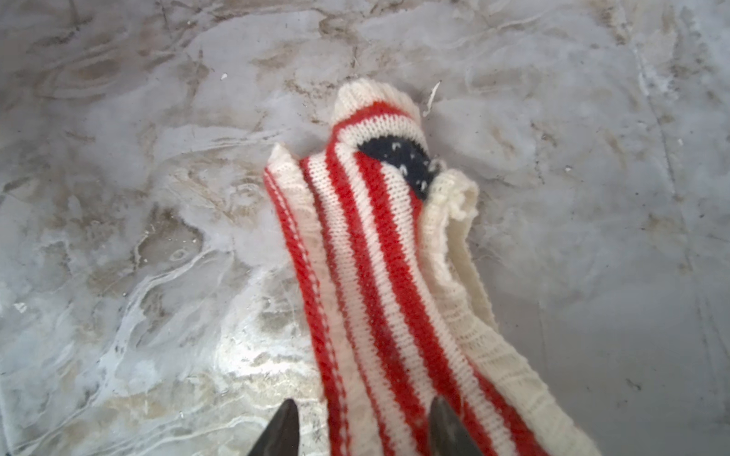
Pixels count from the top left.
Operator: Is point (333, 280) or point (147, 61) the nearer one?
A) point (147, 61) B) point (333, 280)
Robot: B)
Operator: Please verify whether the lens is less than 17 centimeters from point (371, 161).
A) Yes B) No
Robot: A)
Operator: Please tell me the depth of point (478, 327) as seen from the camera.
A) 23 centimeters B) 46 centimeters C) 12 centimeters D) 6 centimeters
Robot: C)
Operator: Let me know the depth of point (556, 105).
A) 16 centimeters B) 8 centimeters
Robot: A)
